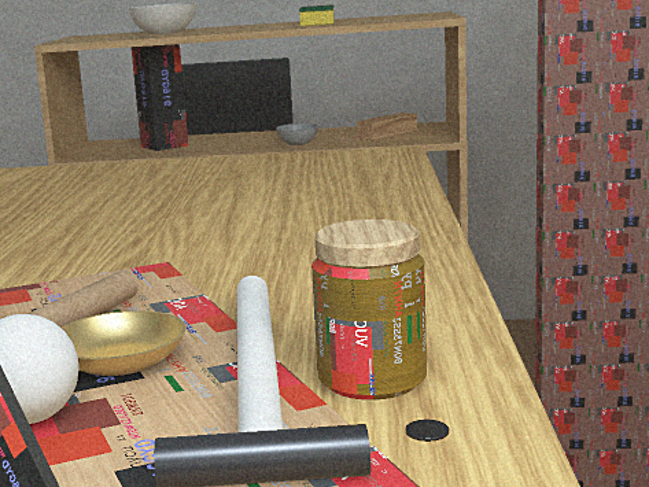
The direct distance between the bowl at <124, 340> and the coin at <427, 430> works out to 250 mm.
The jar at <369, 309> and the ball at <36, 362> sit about 198 mm from each other.
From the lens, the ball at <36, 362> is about 573 mm away.
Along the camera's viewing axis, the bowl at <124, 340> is 721 mm out.
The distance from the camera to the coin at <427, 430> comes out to 579 mm.
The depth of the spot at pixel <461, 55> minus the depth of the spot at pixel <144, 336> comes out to 1062 mm.
